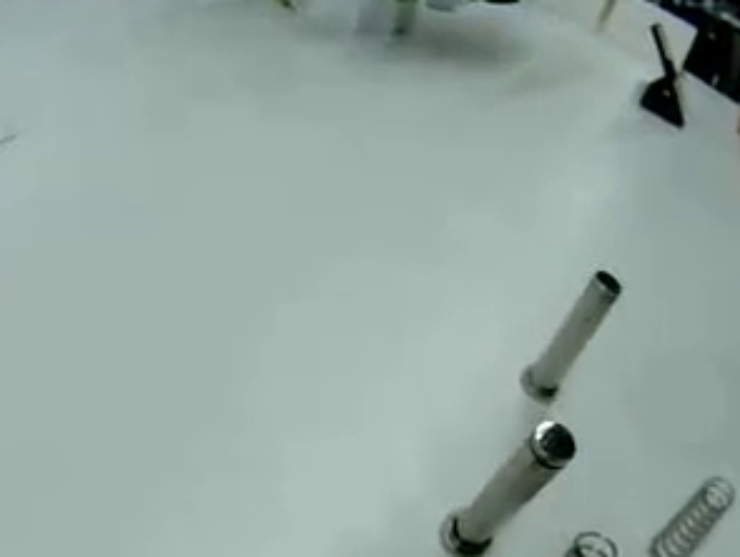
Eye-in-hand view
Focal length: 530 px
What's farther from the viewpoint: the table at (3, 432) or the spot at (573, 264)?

The spot at (573, 264).

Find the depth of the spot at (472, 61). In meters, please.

Approx. 0.576 m.

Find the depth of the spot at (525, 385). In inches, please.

Approx. 8.2 in.

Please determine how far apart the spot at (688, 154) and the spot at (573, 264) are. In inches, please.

Approx. 16.9 in.

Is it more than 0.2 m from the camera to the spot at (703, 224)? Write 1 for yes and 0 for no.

1

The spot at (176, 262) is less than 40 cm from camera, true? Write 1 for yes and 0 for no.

1

